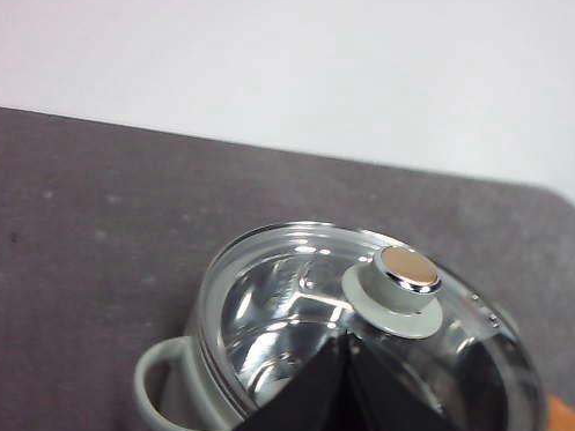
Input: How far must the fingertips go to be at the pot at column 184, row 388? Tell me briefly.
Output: approx 19.9 cm
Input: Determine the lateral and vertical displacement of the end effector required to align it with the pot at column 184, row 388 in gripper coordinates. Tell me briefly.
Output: It's 9.1 cm to the left and 11.1 cm down.
